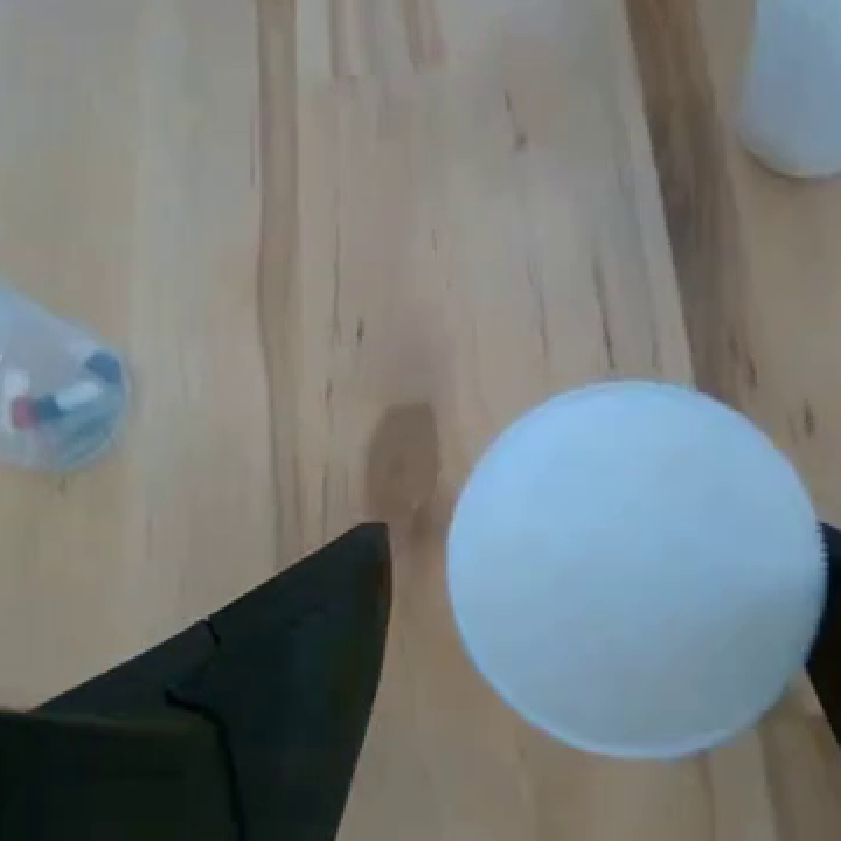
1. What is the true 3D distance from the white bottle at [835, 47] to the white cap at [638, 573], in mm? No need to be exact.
106
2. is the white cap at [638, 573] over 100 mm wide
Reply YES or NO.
NO.
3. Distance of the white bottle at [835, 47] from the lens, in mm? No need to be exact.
135
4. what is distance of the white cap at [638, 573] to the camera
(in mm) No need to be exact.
87
